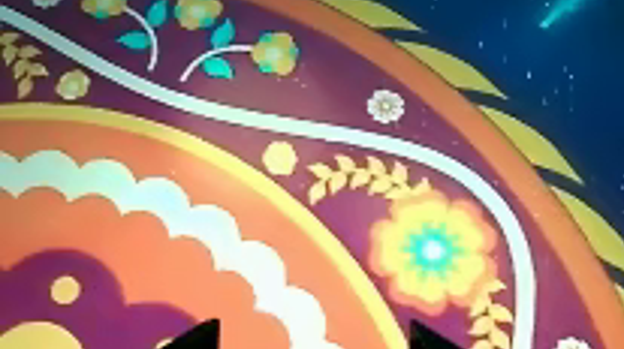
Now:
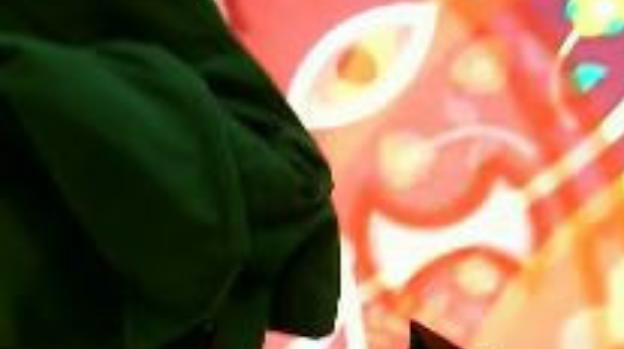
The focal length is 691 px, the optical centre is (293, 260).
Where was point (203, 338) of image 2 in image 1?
on the gripper
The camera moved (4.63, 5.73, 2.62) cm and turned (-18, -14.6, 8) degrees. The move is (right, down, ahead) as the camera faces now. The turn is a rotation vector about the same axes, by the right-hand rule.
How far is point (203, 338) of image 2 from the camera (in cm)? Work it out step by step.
In image 1: it moves with the camera, so can't triangulate
Depth by eye ≈ 15.1 cm
